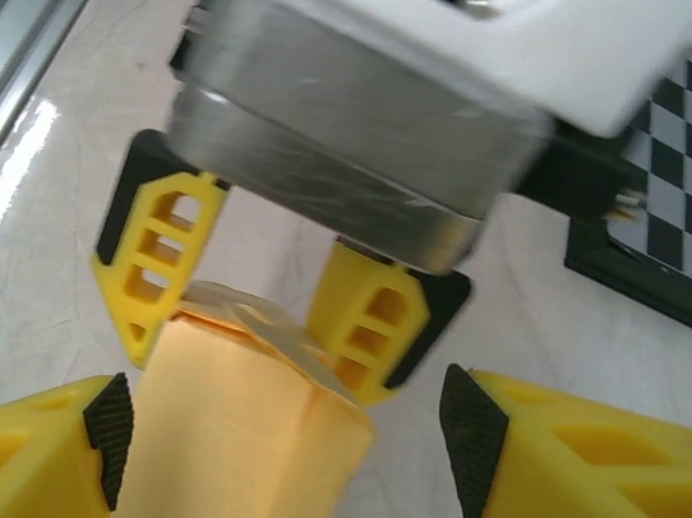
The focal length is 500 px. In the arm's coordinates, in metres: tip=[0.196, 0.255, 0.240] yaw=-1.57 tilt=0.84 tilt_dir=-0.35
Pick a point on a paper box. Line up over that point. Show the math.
Paper box: at (248, 429)
Spot straight below the gripper: (249, 398)
Error right in the picture ~ 0.000 m
Error up in the picture ~ -0.006 m
Picture right, in the arm's axes = (cos(yaw), sin(yaw)) = (cos(-1.57), sin(-1.57)) = (0.001, -1.000)
Picture up, in the arm's axes = (-sin(yaw), cos(yaw)) = (1.000, 0.001)
Move = error right * picture right + error up * picture up = 0.000 * (0.001, -1.000) + (-0.006) * (1.000, 0.001) = (-0.006, 0.000) m
Target = tip + move = (0.196, 0.255) + (-0.006, 0.000) = (0.190, 0.255) m
Length of the move = sqrt((-0.006)**2 + 0.000**2) = 0.006 m
Lined up before moving (within 0.02 m)? 0.006 < 0.02, so yes
